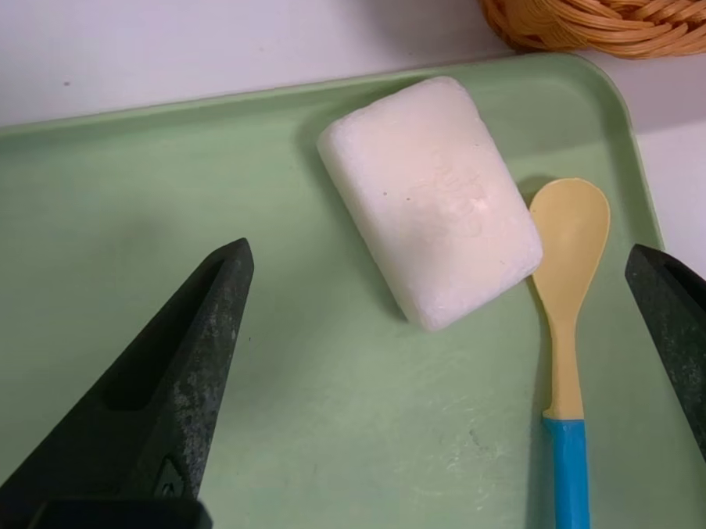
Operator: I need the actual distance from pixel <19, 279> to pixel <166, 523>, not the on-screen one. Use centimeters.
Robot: 15 centimeters
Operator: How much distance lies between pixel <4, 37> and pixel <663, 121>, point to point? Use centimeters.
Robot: 29 centimeters
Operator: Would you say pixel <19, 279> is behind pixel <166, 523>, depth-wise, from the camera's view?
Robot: yep
